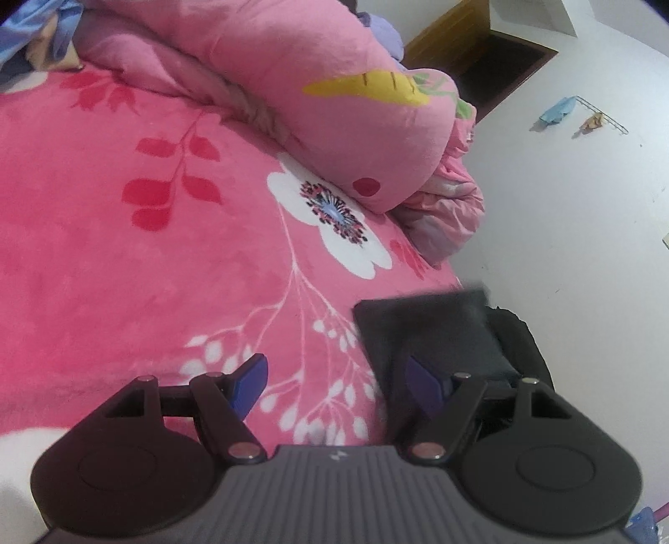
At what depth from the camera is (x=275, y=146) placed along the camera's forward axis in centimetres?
46.7

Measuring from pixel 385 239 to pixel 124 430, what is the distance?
54.7 centimetres

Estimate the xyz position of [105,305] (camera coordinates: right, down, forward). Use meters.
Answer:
(-0.131, 0.010, 0.141)

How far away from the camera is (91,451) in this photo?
4.7cm

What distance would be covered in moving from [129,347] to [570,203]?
5.532ft

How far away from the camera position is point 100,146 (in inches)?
8.12

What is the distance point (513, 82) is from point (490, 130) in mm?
483

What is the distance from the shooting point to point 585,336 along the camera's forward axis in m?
1.01

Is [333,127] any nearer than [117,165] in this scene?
No

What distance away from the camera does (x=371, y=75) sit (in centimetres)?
36.1

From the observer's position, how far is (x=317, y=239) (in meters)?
0.39

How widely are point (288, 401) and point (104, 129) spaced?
0.32 m

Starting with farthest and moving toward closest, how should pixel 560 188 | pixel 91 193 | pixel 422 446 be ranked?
pixel 560 188, pixel 91 193, pixel 422 446

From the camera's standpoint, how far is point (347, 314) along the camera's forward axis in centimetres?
31.6

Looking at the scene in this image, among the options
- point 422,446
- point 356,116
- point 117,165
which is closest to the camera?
point 422,446

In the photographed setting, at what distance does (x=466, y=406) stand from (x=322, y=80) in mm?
427

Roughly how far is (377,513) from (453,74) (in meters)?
2.73

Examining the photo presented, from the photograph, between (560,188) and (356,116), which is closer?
(356,116)

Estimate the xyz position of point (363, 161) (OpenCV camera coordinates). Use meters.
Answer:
(0.045, -0.205, 0.479)

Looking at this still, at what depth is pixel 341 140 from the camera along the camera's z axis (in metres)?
0.44

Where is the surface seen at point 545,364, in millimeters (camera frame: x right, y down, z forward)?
(481, 176, 583)

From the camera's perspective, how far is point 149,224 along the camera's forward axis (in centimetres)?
20.5

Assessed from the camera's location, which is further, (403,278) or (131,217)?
(403,278)
